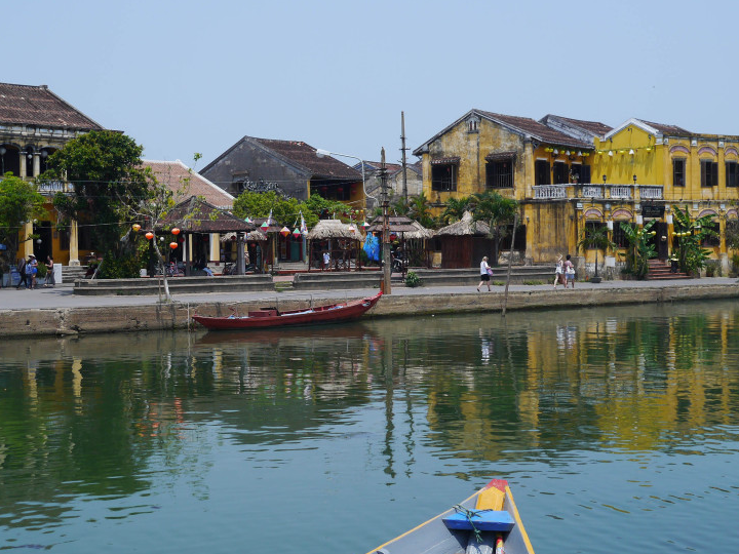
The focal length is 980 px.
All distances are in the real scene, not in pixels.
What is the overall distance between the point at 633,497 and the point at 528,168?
37.7 metres

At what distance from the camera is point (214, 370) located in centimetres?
2451

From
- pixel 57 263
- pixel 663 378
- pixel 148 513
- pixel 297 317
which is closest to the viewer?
pixel 148 513

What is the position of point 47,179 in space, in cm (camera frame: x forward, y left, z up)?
(3978, 1330, 405)

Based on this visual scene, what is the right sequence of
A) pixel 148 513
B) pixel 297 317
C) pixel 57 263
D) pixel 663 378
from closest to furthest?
pixel 148 513, pixel 663 378, pixel 297 317, pixel 57 263

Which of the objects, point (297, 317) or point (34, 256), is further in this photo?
point (34, 256)

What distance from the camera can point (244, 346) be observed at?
29334 millimetres

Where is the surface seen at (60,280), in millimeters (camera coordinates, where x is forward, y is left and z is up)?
(40652, 13055, -153)

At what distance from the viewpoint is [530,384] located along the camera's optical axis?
72.1 ft

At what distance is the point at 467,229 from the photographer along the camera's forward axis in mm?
46267

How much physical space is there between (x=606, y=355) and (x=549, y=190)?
903 inches

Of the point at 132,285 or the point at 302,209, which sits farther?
the point at 302,209

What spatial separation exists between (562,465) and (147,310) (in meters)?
20.2

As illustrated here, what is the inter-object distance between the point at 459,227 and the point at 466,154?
21.2 ft

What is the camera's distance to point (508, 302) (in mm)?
37898

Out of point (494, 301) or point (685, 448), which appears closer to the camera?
point (685, 448)

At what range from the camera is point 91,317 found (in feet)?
99.9

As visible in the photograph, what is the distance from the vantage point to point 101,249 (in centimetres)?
4021

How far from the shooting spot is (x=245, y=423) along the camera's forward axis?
17.9 m

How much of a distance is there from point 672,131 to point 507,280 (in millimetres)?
18892

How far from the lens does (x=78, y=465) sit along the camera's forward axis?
14.6 m

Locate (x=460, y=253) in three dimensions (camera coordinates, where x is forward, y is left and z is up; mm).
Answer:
(47763, -4398, 1122)

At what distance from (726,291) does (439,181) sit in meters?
16.0
